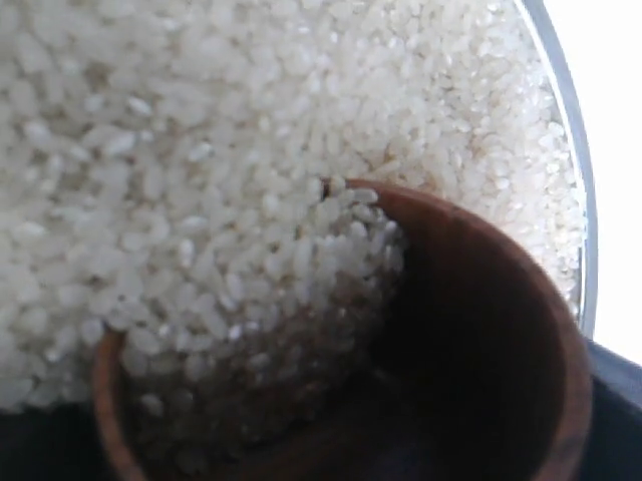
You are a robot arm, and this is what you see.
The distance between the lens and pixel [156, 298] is 0.083 m.
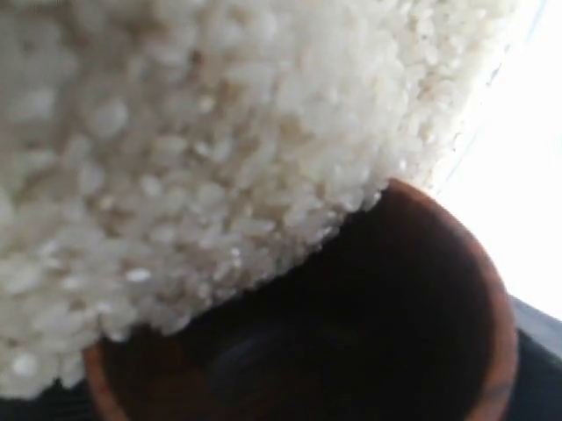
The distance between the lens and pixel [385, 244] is 0.104 m.
